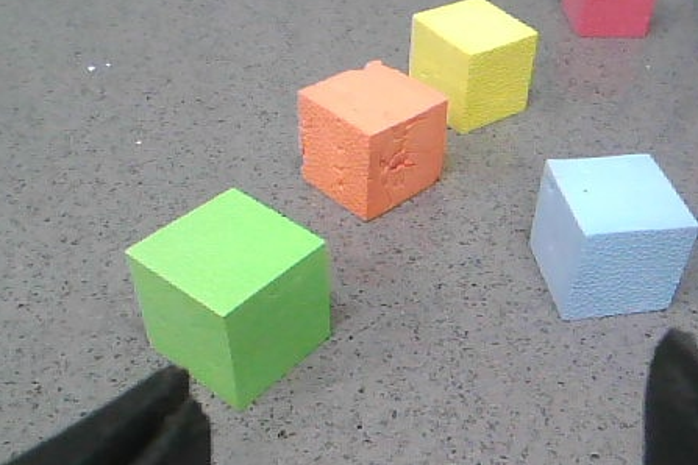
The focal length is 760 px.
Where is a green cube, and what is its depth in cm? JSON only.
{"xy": [230, 276], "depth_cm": 31.7}
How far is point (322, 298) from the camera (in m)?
0.356
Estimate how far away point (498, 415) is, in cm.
35.0
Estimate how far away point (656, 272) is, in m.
0.386
